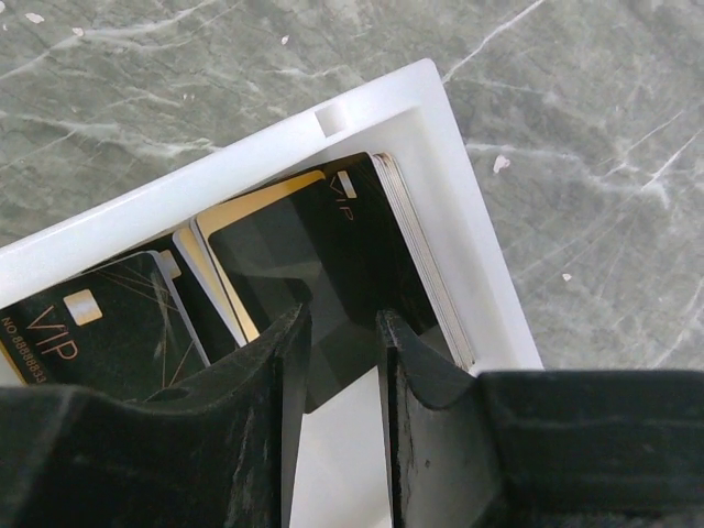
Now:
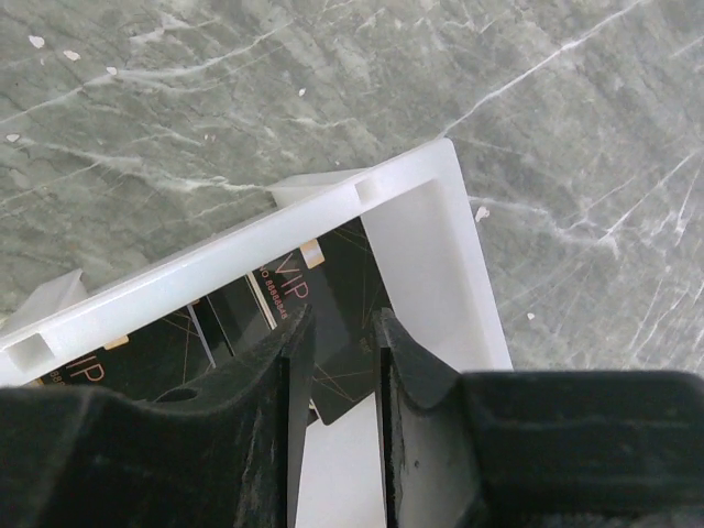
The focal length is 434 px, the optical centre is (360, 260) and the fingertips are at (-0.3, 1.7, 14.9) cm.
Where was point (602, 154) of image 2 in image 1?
[640, 87]
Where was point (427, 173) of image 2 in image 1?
[405, 100]
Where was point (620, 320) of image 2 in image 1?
[675, 278]
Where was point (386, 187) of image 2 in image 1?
[355, 116]
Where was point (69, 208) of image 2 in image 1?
[49, 181]
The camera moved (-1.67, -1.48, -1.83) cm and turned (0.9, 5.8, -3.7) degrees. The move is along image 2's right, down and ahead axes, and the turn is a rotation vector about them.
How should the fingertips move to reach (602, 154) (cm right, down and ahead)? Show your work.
Match in image 1: (640, 87)
Lens distortion: small
With the camera's turn undone = (640, 87) rotated by (-0.9, -5.8, 3.7) degrees = (590, 120)
Parallax in y = 120 - 154 = -34 px
Pixels from centre = 120 - 260 = -140 px
Depth = (focal length * move down - pixels from centre * move ahead) / parallax = (434 * (-1.48) - (-140) * (-1.83)) / (-34) = (-642.32 - 256.2) / (-34) = -898.52 / (-34) = 26.4 cm
Right of the camera: about 14.9 cm
Down from the camera: about -6.5 cm
From the fingertips = (right, down, depth) - fingertips = (14.9, -6.5, 26.4) - (-0.3, 1.7, 14.9) = (15.2, -8.2, 11.5) cm
Between the fingers? no
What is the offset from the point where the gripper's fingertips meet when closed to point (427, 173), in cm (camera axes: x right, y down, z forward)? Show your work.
Match in image 1: (405, 100)
Lens distortion: small
With the camera's turn undone = (405, 100) rotated by (-0.9, -5.8, 3.7) degrees = (371, 110)
Parallax in y = 110 - 173 = -63 px
Pixels from centre = 110 - 260 = -150 px
Depth = (focal length * move down - pixels from centre * move ahead) / parallax = (434 * (-1.48) - (-150) * (-1.83)) / (-63) = (-642.32 - 274.5) / (-63) = -916.82 / (-63) = 14.6 cm
Right of the camera = (x - centre x) * depth / focal length = (427 - 360) * 14.6 / 434 = 2.3 cm
Down from the camera = (y - centre y) * depth / focal length = (173 - 260) * 14.6 / 434 = -2.9 cm
From the fingertips = (right, down, depth) - fingertips = (2.3, -2.9, 14.6) - (-0.3, 1.7, 14.9) = (2.6, -4.6, -0.3) cm
Between the fingers? no
